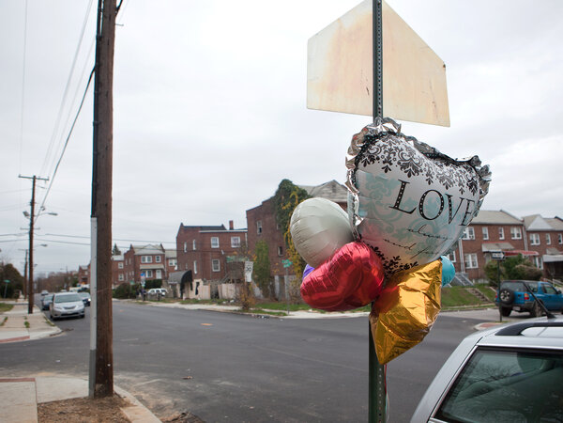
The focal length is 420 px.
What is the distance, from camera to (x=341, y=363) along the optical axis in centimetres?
873

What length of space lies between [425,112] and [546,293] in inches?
719

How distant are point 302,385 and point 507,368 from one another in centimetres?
535

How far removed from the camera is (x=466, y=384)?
7.30 feet

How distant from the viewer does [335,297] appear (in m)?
2.05

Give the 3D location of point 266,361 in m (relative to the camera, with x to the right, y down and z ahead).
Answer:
(-0.34, 3.27, 9.23)

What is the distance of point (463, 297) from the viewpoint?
26.3m

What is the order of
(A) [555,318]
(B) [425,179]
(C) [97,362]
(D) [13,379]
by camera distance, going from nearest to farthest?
(B) [425,179]
(A) [555,318]
(C) [97,362]
(D) [13,379]

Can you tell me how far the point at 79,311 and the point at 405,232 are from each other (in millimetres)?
25458

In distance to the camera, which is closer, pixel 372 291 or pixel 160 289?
pixel 372 291

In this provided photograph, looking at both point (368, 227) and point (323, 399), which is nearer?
point (368, 227)

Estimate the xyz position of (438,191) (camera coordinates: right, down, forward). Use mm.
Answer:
(745, -96, 2004)

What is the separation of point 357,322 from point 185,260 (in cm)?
3926

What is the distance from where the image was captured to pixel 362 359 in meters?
9.10

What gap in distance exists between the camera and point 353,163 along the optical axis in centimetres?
200

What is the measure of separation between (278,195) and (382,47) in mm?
27997

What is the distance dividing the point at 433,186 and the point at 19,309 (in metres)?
41.2

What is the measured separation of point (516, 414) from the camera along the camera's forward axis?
200cm

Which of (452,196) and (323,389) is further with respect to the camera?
(323,389)

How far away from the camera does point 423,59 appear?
2.54m

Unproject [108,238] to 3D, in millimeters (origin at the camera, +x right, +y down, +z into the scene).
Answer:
(-2672, 413, 6523)

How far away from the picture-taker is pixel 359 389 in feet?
22.0

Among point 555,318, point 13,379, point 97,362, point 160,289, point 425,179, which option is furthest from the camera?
point 160,289
